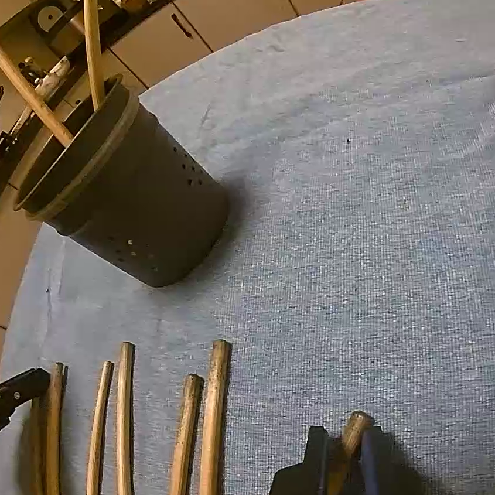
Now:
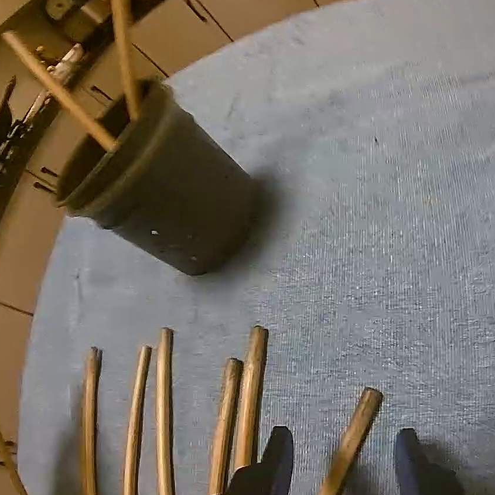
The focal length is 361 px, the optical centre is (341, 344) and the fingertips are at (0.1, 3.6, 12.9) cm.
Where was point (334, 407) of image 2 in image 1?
[299, 428]
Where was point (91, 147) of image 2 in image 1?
[55, 152]
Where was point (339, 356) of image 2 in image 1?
[304, 371]
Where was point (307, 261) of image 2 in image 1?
[273, 269]
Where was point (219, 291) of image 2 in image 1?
[183, 303]
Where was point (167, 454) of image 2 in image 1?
[127, 477]
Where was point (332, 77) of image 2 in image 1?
[308, 82]
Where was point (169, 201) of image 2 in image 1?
[129, 206]
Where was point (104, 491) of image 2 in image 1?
out of view
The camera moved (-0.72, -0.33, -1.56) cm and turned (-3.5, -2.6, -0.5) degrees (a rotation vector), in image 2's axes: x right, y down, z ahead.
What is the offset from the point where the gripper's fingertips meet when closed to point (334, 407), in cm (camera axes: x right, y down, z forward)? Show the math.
In image 1: (299, 428)
Lens distortion: small
With the camera's turn undone = (299, 428) rotated by (3.5, 2.6, 0.5) degrees = (315, 404)
Disparity in x = 315 - 334 = -19 px
Pixels from centre = 315 - 341 = -26 px
Depth = (focal length * move right - pixels from centre * move ahead) / disparity = (361 * (-0.72) - (-26) * (-1.56)) / (-19) = (-259.92 - 40.56) / (-19) = -300.48 / (-19) = 15.8 cm
Right of the camera = (x - centre x) * depth / focal length = (334 - 341) * 15.8 / 361 = -0.3 cm
Down from the camera = (y - centre y) * depth / focal length = (407 - 344) * 15.8 / 361 = 2.8 cm
From the fingertips = (right, down, depth) - fingertips = (-0.3, 2.8, 15.8) - (0.1, 3.6, 12.9) = (-0.4, -0.8, 2.9) cm
Would closing now pinch that exact spot? no
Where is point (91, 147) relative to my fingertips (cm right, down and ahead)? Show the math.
In image 1: (55, 152)
Lens distortion: too large to triangulate
Estimated depth ≈ 14.4 cm
Right of the camera ≈ -14.1 cm
Down from the camera ≈ -11.2 cm
From the fingertips = (right, down, depth) - fingertips = (-14.1, -11.2, 14.4) - (0.1, 3.6, 12.9) = (-14.2, -14.8, 1.5) cm
Would closing now pinch that exact spot? no
